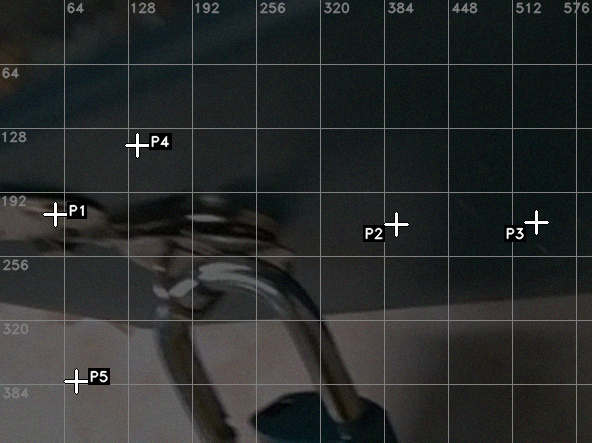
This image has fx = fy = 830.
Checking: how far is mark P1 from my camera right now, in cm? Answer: 8.7 centimeters from the camera.
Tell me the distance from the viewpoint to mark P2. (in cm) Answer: Depth: 8.6 centimeters.
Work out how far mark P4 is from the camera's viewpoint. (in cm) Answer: 7.2 centimeters, roughly.
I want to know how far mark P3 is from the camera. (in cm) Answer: That's 8.0 centimeters.
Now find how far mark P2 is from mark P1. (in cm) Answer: Straight line: 3.4 centimeters.
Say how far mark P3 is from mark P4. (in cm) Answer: Close to 3.8 centimeters.
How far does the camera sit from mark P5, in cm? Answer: Roughly 19.5 centimeters.
